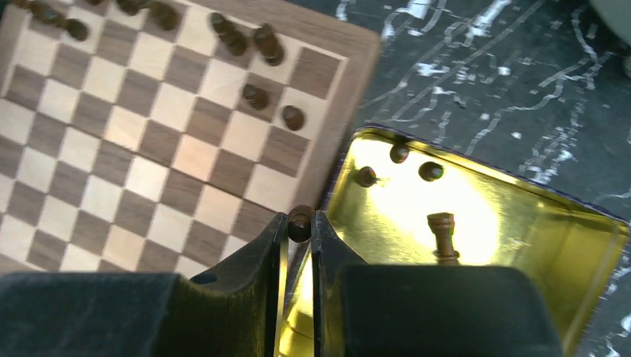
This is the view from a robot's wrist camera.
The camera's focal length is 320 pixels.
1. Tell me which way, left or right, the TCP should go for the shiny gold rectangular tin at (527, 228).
right
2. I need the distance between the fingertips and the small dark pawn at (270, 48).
about 4.7 in
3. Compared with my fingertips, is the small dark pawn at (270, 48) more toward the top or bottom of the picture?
top
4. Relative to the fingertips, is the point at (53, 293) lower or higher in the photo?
lower
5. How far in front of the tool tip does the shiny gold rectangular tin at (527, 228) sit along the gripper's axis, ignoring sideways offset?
about 1.6 in
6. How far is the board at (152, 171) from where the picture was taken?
about 9.7 in
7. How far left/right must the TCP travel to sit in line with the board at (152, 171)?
left 4.6 in
